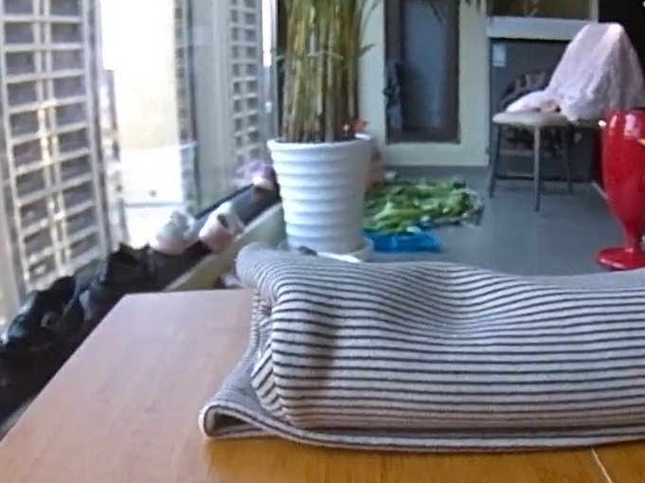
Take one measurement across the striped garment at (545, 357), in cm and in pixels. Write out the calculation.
Physical size ≈ 7.2 cm
Edge pixels: (543, 276), (549, 449)
Size in pixels = √((549 - 543)² + (449 - 276)²) = 173 px
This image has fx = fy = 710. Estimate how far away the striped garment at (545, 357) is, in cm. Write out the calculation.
Depth = focal length × physical size / size in pixels = 710 × 7.2 / 173 = 29.5 cm
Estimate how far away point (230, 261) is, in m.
1.869
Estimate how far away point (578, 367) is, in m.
0.274
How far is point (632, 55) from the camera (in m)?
3.015
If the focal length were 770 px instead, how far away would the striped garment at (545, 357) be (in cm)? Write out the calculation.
Depth = focal length × physical size / size in pixels = 770 × 7.2 / 173 = 32.0 cm
